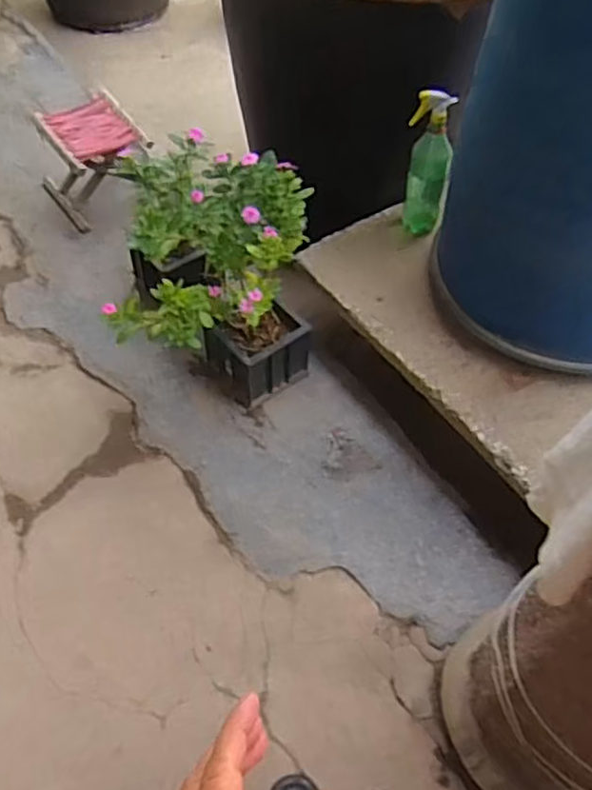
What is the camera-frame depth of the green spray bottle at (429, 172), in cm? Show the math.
Opposite edges: (435, 90), (419, 237)
True span across the line of sight ≈ 32.5 cm
Span in the image = sqrt((435 - 419)^2 + (237 - 90)^2) = 148 px
Focal length ≈ 670 px
Depth = focal length * true span / span in the image = 670 * 32.5 / 148 = 147.1 cm
